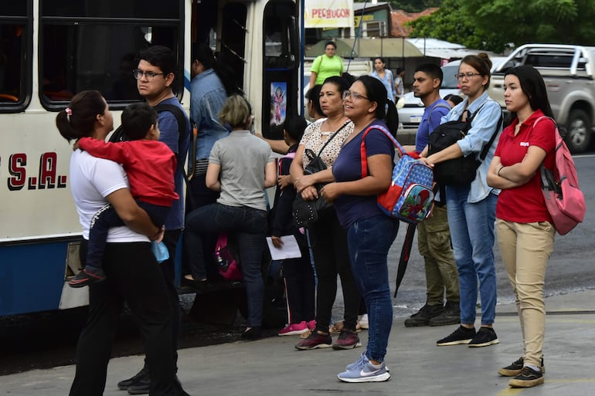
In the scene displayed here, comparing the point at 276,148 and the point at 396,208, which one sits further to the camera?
the point at 276,148

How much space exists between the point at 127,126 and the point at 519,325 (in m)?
5.01

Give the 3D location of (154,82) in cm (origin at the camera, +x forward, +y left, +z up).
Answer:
(1031, 80, 64)

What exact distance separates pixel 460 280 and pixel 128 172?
386 cm

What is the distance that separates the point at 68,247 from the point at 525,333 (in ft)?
11.5

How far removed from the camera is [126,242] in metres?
9.00

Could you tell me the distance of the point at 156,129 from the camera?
9402 millimetres

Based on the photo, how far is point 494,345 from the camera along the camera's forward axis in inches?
476

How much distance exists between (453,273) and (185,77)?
2.51m

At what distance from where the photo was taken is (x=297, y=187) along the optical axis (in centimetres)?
1205

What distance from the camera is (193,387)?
10757mm

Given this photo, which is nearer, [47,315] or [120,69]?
[120,69]

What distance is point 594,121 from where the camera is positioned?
3512 centimetres

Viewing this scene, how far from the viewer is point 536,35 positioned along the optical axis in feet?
199

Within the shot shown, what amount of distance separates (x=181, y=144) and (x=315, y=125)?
7.03 feet

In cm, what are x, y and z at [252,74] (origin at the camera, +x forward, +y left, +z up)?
(1425, 35, 96)

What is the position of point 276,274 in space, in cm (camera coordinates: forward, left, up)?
(1414, 16, -59)

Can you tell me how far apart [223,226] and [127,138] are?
13.0 feet

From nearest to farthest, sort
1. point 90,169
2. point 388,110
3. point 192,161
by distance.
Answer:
1. point 90,169
2. point 388,110
3. point 192,161

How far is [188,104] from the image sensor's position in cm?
1335

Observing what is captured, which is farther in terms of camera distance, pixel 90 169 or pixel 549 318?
pixel 549 318

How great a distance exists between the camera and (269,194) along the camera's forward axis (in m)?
14.4

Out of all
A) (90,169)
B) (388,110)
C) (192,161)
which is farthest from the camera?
(192,161)
